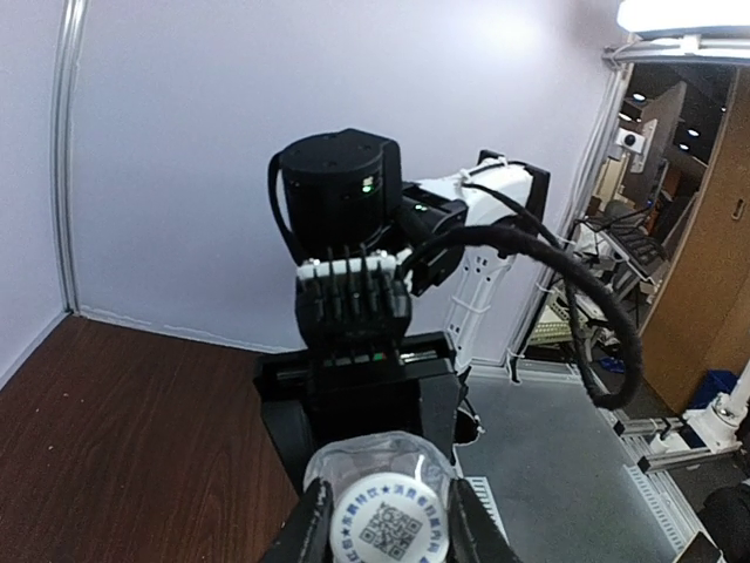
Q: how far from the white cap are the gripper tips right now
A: 0.8 inches.
